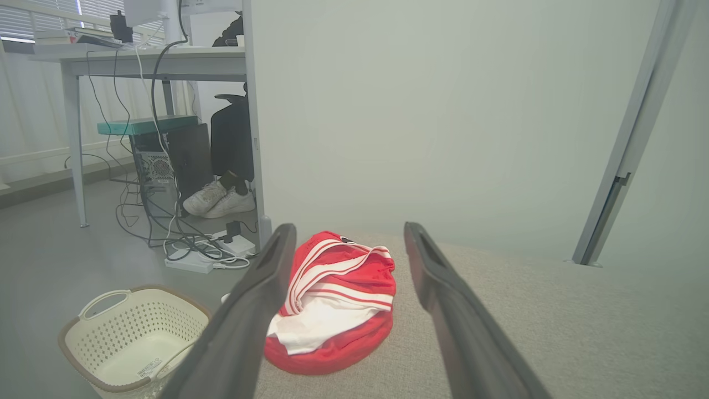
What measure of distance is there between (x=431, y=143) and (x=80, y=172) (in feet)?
5.264

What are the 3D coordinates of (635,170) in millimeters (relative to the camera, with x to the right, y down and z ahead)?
(707, -106, 654)

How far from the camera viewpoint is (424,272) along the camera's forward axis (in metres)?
0.081

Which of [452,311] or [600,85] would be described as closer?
[452,311]

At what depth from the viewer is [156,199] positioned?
1431 millimetres

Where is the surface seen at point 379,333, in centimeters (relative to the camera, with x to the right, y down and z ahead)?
(2.8, 13.6, 30.4)

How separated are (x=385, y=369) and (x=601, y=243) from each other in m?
0.806

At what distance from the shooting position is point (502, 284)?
414 millimetres

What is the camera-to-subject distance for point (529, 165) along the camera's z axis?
70.5 cm

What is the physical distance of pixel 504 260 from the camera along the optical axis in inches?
19.36

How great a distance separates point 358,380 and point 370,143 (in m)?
0.635

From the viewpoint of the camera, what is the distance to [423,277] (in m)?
0.082

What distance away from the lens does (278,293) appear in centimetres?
7.9

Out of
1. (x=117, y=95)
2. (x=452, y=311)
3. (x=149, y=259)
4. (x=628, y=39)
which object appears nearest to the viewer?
(x=452, y=311)

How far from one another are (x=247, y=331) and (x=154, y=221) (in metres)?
1.700

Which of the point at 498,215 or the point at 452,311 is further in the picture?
the point at 498,215

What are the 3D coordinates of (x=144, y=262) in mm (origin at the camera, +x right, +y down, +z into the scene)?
(-865, 205, 1097)

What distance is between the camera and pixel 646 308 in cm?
36.5

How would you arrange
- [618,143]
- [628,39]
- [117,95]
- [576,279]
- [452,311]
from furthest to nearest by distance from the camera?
[117,95] → [618,143] → [628,39] → [576,279] → [452,311]

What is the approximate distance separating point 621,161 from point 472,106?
398 mm

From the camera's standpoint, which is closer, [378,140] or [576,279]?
[576,279]

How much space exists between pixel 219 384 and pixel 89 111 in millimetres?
2994

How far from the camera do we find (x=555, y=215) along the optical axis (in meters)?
0.733
